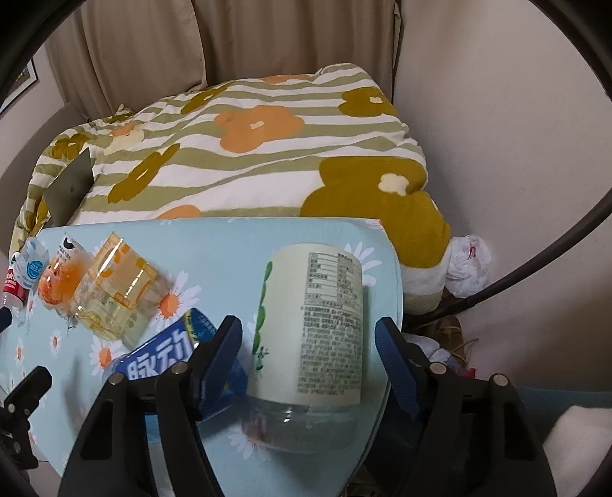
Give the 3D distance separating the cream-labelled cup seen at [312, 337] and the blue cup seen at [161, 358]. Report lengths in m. roughly 0.080 m
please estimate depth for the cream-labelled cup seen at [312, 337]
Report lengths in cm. roughly 10.2 cm
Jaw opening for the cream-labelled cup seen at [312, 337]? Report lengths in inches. roughly 2.2 in
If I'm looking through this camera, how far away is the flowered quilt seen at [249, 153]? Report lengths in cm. roughly 56.7 cm
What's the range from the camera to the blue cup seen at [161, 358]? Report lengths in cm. roughly 9.7 cm
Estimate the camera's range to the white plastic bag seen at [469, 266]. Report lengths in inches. roughly 17.9 in
